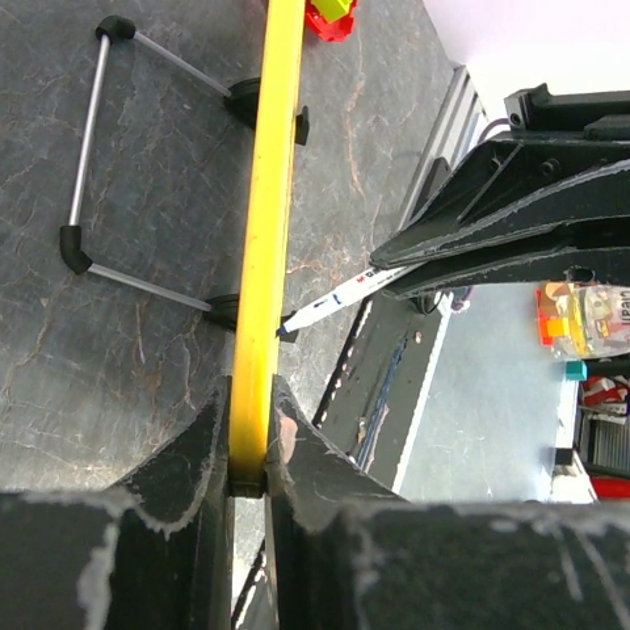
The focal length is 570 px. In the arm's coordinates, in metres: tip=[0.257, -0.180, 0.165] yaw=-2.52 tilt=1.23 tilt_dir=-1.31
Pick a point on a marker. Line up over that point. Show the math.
Marker: at (349, 294)
Where the gripper would land: (5, 408)
Gap right in the image ~ 0.102 m
Gap up in the image ~ 0.048 m
Image right, in the arm's axes = (cos(yaw), sin(yaw)) = (cos(-2.52), sin(-2.52)) = (-0.813, -0.582)
Image up, in the arm's axes = (-sin(yaw), cos(yaw)) = (0.582, -0.813)
Move = gap right * image right + gap up * image up = 0.102 * (-0.813, -0.582) + 0.048 * (0.582, -0.813) = (-0.055, -0.098) m
Goal = tip + move = (0.257, -0.180) + (-0.055, -0.098) = (0.202, -0.278) m
Length of the move = sqrt((-0.055)**2 + (-0.098)**2) = 0.112 m
Already lined up (within 0.02 m)? 0.112 >= 0.02, so no
